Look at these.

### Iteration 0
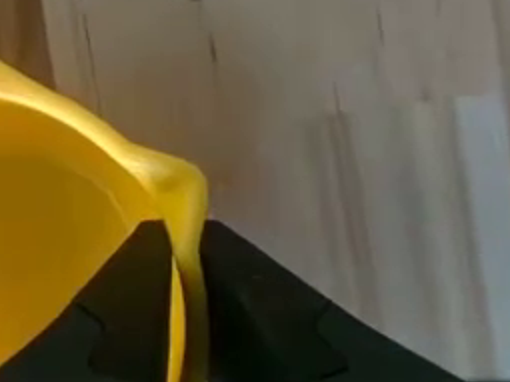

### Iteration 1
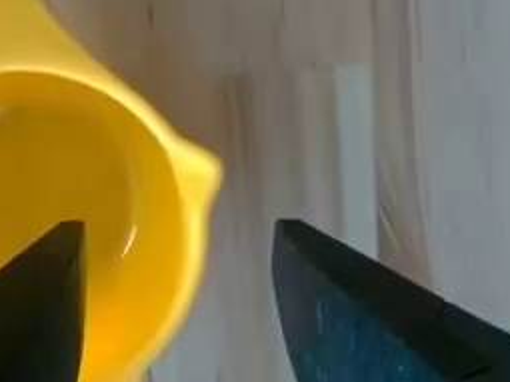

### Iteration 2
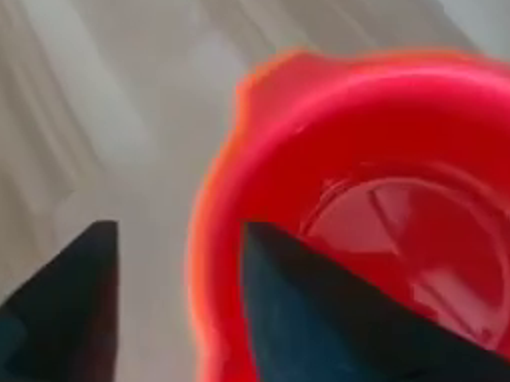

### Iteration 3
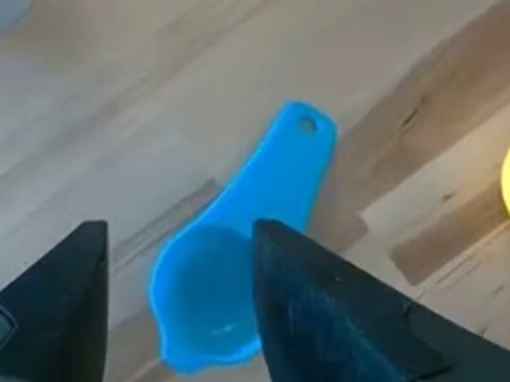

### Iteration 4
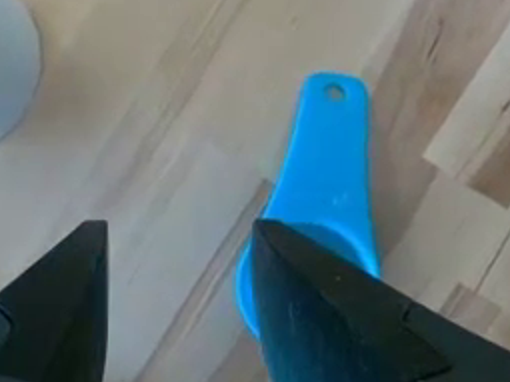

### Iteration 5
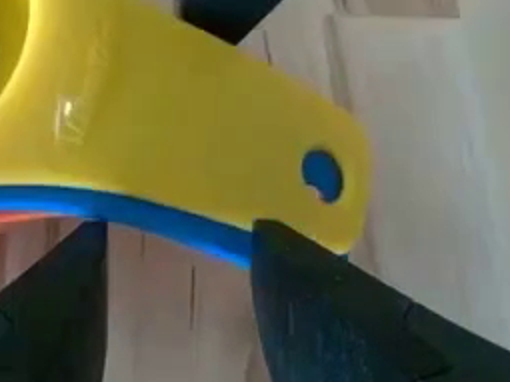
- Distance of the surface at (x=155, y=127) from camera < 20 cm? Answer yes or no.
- yes
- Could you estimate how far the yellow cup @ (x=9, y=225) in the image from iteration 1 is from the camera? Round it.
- Looks like 16 cm.
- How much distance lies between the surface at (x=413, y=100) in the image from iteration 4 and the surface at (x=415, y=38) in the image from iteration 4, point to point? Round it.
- Looks like 3 cm.
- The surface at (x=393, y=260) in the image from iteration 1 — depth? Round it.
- Roughly 19 cm.
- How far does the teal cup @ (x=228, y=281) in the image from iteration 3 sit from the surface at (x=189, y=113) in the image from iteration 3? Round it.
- approx 9 cm
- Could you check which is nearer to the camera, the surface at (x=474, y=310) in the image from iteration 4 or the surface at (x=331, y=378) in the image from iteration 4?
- I'd say the surface at (x=331, y=378) in the image from iteration 4.
